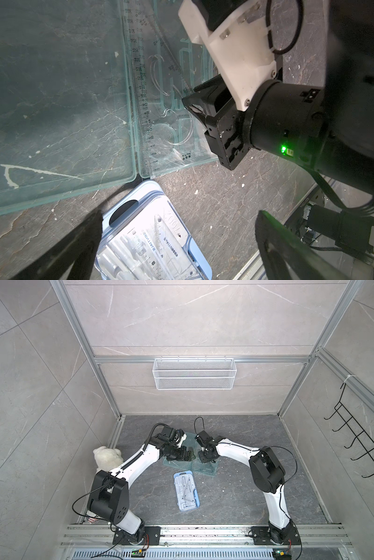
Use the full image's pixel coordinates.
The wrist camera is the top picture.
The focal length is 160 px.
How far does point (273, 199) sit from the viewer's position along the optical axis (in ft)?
1.240

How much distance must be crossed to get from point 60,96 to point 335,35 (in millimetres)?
209

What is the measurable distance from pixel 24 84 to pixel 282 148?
9.28 inches

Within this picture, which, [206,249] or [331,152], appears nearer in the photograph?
[331,152]

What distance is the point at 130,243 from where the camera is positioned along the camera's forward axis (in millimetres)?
185

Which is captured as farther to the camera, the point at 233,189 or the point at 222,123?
the point at 233,189

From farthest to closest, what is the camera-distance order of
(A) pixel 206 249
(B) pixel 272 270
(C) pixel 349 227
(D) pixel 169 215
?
(C) pixel 349 227 → (A) pixel 206 249 → (D) pixel 169 215 → (B) pixel 272 270

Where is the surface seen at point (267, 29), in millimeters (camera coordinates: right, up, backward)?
(63, 81, -123)

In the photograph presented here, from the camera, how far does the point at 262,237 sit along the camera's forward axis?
0.301 feet

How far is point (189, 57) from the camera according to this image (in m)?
0.233

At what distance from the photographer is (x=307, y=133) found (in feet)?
0.348

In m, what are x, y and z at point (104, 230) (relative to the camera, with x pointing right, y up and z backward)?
(-0.094, -0.095, -0.175)

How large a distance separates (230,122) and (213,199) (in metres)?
0.181

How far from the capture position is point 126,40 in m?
0.186

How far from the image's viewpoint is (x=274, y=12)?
34.1 centimetres

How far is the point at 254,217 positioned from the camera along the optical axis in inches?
13.53

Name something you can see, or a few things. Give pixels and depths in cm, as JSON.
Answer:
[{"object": "long straight ruler", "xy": [142, 96], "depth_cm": 20.1}]

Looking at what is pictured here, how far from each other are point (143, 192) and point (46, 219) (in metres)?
0.100
